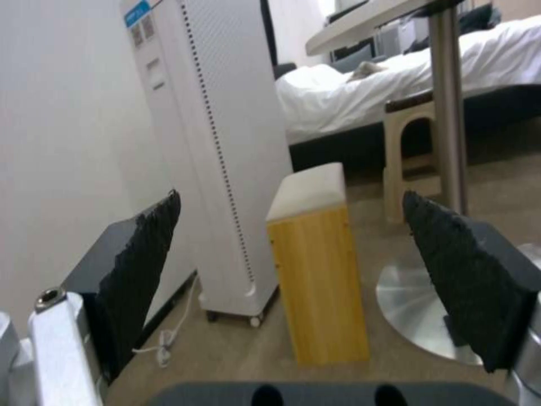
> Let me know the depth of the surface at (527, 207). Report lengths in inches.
47.4 in
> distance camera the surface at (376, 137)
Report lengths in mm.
1941 mm
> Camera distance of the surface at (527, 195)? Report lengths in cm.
127.2 cm
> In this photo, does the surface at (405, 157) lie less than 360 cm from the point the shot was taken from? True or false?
True
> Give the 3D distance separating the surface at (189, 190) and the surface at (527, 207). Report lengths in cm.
146.9 cm
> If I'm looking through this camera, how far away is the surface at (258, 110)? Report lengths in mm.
1193 mm
